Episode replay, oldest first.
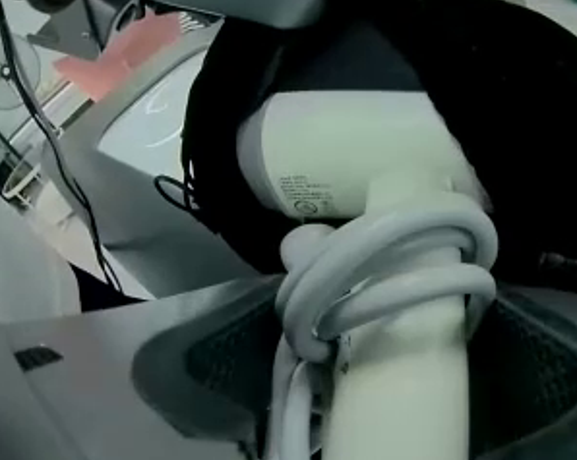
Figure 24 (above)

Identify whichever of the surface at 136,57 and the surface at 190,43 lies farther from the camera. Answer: The surface at 136,57.
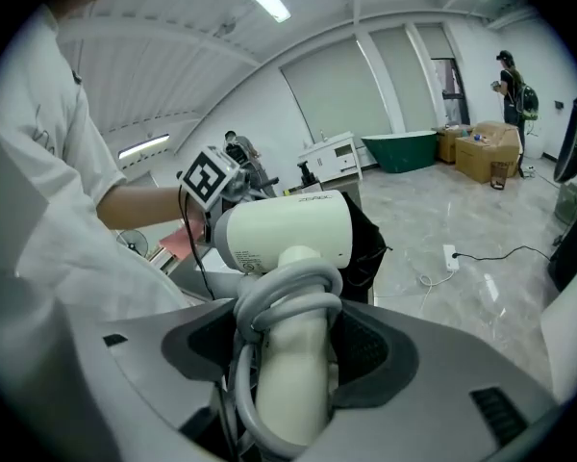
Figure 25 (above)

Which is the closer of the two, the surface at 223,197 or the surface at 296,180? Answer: The surface at 223,197.
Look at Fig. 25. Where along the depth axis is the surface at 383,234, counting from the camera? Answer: About 1227 millimeters.
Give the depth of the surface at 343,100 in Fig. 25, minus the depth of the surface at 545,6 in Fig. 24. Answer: 935 millimeters.
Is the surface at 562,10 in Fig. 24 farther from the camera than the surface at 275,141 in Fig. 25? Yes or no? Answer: No.
